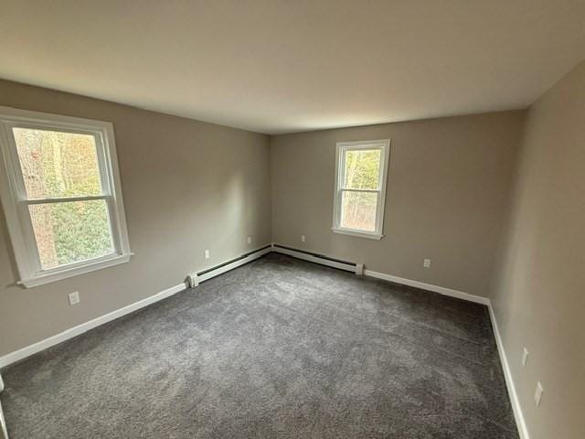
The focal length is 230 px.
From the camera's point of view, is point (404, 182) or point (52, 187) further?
point (404, 182)

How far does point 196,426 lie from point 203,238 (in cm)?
240

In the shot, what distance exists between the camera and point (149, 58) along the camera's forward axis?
1.42 metres

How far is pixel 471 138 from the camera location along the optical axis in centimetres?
276

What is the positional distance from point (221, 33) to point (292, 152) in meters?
3.15

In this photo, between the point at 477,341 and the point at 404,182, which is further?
the point at 404,182

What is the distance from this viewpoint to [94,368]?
1.96m

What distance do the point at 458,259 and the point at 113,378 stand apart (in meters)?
3.85

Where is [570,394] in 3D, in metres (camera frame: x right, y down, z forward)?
(1.28, 0.80, 1.07)

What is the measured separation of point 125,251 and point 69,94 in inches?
62.9

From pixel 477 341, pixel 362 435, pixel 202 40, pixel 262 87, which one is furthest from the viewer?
pixel 477 341

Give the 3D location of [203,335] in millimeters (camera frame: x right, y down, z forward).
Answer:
(-912, 1184, 2387)

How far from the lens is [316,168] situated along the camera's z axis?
4.04m

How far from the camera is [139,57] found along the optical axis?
1.41 meters

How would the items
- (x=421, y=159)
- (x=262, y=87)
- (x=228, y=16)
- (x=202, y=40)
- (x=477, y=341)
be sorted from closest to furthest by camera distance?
(x=228, y=16) < (x=202, y=40) < (x=262, y=87) < (x=477, y=341) < (x=421, y=159)

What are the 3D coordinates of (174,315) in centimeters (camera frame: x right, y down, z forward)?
(-137, 111, 269)

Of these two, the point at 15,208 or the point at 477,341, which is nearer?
the point at 15,208

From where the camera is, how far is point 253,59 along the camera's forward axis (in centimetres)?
143

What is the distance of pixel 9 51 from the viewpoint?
1362mm

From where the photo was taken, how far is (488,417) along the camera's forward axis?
5.20ft

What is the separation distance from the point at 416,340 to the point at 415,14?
2.56 m

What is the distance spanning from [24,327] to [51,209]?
3.47 feet

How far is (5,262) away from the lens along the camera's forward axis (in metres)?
1.92
